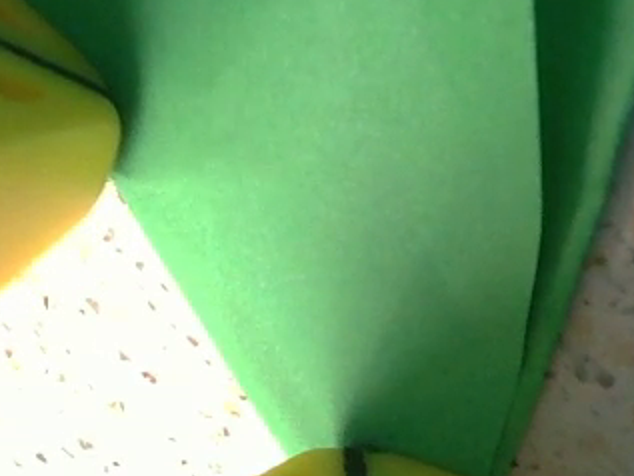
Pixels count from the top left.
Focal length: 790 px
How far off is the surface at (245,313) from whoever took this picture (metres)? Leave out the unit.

0.090

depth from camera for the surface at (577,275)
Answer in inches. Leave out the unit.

2.6

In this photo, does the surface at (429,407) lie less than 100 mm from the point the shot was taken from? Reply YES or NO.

YES

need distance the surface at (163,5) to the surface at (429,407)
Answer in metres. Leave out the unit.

0.048

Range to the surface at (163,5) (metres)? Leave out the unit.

0.075

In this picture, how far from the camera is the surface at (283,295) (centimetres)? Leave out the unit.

8.5

